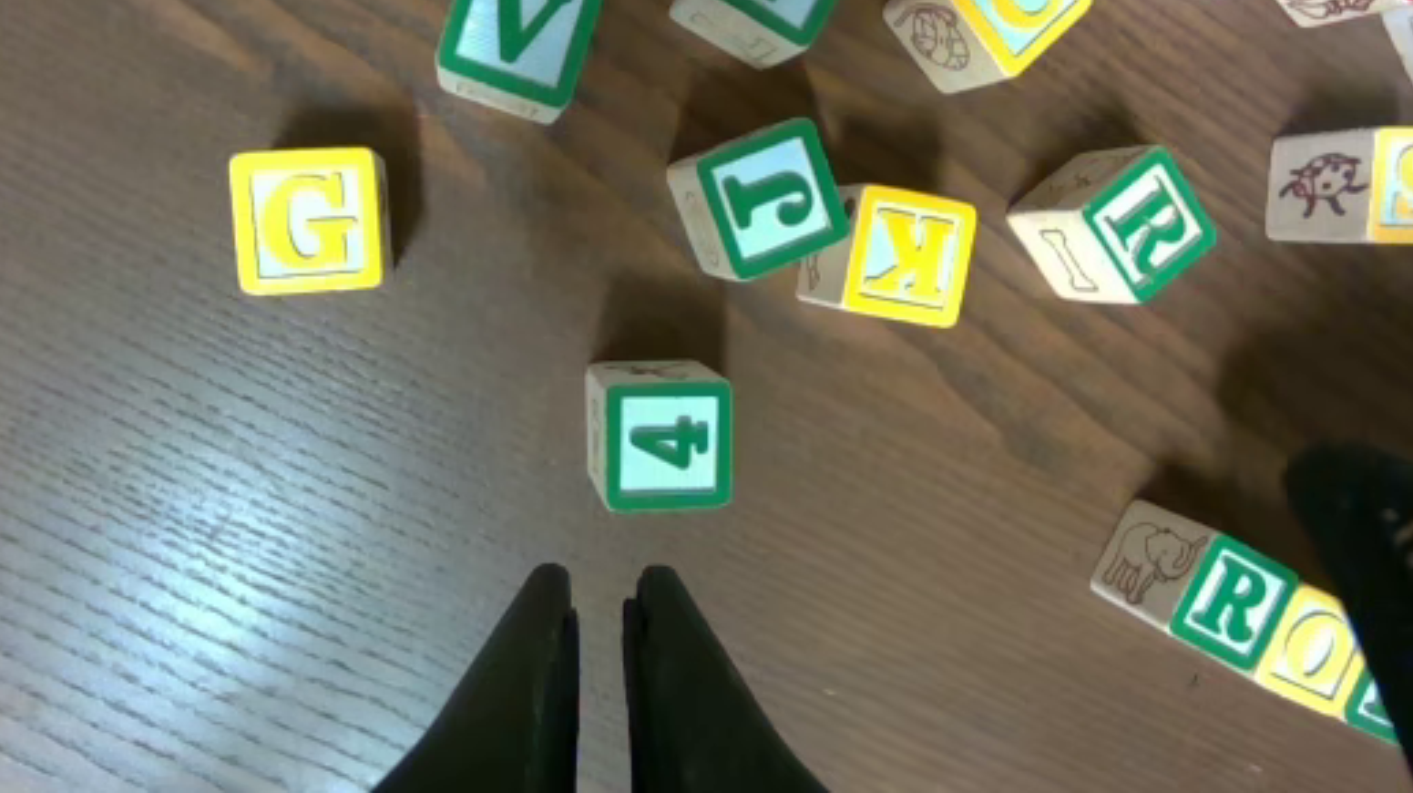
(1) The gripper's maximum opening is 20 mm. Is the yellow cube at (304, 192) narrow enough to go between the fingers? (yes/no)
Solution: no
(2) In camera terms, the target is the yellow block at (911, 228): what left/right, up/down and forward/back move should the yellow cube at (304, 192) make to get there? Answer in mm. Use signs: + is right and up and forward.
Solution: [136, -6, 21]
